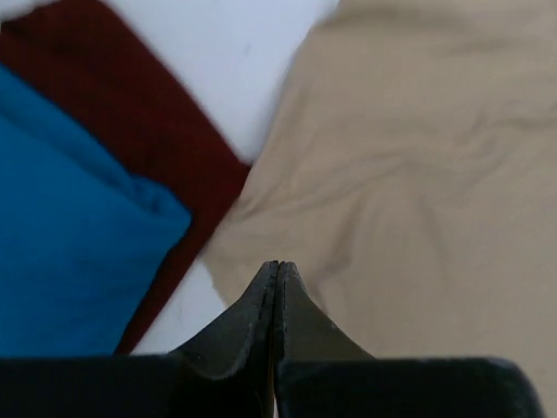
From this vantage point, how far off is the blue shirt at x=38, y=206 (cm)? Not visible? Then just say unknown.
=> 25.7 cm
At what distance from the camera does the maroon shirt at x=125, y=76 appear (cm)? Not visible? Then just say unknown.
=> 26.7 cm
From the camera's point of view, is the point at x=95, y=190 more than 50 cm away?
=> No
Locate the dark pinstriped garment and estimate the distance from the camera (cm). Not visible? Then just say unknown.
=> unknown
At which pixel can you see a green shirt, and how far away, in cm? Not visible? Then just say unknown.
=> unknown
